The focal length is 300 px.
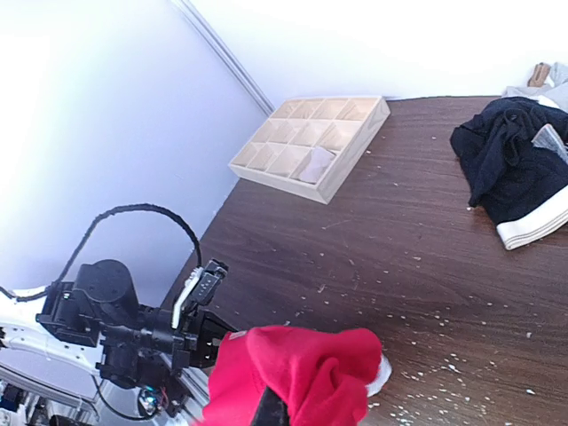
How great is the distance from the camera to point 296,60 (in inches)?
27.59

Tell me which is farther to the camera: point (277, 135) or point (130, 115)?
point (277, 135)

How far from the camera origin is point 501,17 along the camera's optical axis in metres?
0.350

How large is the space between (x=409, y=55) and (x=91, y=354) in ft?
2.716

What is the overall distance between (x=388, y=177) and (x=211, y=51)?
0.597m

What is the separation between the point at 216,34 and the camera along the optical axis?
2.403ft

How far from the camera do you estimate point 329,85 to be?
2.367 feet

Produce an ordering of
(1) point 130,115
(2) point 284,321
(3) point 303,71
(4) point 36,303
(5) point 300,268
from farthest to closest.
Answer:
(3) point 303,71 > (1) point 130,115 > (5) point 300,268 > (2) point 284,321 > (4) point 36,303

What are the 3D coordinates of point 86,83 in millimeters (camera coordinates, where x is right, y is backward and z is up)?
(-460, -539, 289)

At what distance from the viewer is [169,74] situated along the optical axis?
2.231 ft

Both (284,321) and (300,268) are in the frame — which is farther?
(300,268)

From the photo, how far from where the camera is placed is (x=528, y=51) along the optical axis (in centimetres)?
36.5

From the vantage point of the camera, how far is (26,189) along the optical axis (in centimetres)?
47.8

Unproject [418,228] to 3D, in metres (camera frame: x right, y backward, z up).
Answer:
(0.200, -0.432, -0.028)

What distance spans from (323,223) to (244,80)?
530mm

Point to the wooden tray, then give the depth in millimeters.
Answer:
[359, 153], 595 millimeters

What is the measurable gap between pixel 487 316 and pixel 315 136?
0.495 metres

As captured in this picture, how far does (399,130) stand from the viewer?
22.91 inches
